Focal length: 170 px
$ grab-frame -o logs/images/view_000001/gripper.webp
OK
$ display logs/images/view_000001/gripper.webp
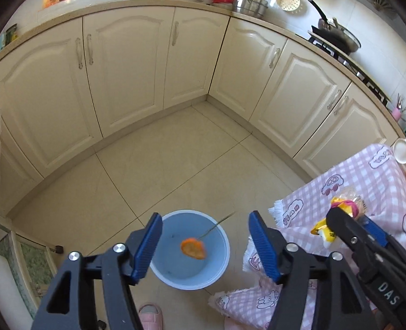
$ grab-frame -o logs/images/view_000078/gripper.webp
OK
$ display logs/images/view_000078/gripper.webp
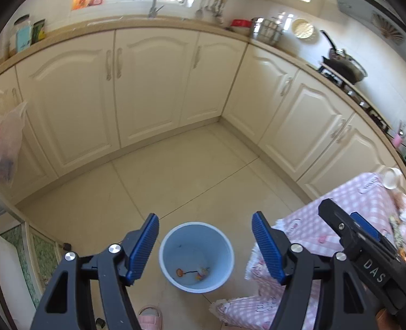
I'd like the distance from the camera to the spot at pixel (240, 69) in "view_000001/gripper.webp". about 958 mm
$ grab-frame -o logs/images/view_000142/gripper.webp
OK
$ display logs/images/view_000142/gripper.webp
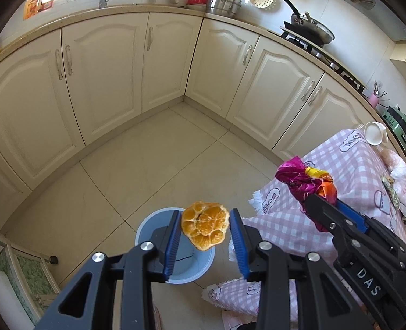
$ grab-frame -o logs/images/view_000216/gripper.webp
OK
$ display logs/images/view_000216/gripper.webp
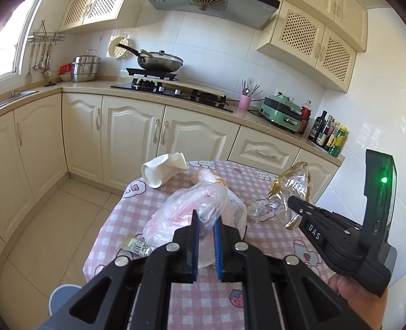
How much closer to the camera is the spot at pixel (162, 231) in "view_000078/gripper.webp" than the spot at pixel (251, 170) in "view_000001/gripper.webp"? 245 mm
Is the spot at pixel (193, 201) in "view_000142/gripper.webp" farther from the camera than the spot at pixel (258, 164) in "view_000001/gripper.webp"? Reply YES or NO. NO
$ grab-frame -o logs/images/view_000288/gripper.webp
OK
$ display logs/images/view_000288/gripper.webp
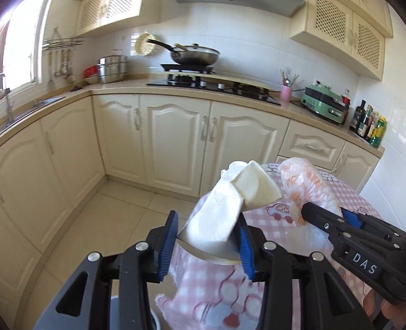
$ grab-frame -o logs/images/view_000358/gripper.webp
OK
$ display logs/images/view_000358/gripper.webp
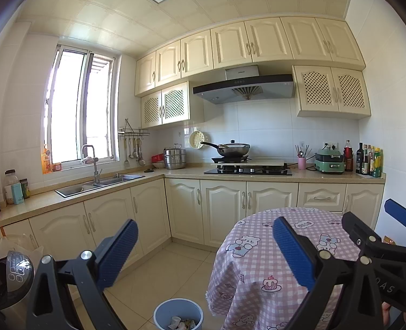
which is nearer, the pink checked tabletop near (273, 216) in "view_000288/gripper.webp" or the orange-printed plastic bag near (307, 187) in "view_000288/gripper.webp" the orange-printed plastic bag
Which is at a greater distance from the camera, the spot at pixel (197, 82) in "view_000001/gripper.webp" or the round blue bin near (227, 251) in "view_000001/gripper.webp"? the spot at pixel (197, 82) in "view_000001/gripper.webp"
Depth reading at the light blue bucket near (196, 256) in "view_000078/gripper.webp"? about 693 mm
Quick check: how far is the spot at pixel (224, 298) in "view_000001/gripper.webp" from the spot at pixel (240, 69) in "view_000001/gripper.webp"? about 1223 mm
